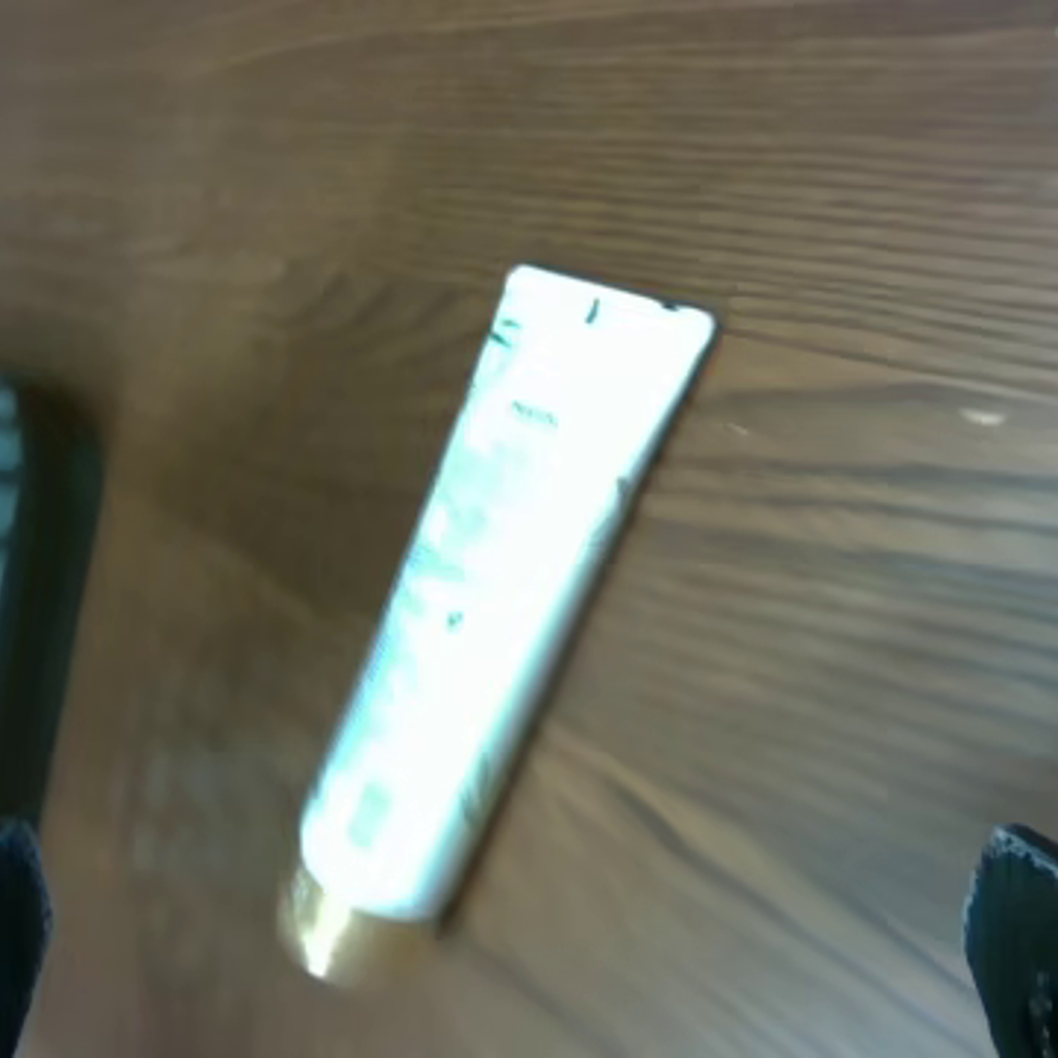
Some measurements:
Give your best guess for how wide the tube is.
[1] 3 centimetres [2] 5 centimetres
2
